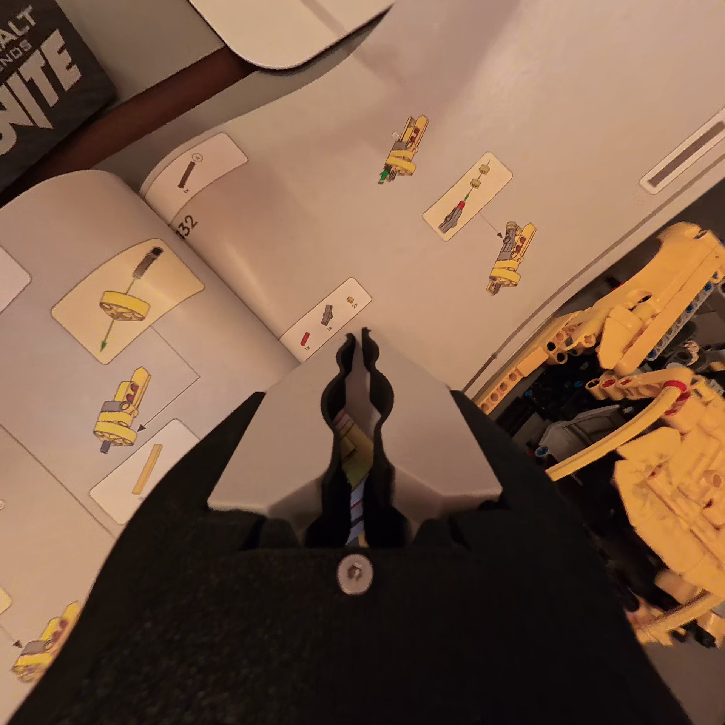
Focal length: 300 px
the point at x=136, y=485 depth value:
13.4 centimetres
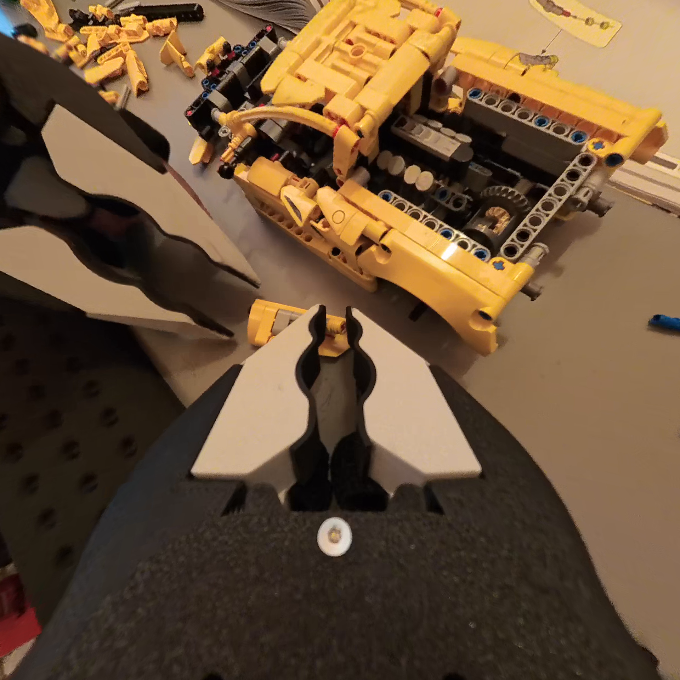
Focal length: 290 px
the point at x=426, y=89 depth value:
13.7 centimetres
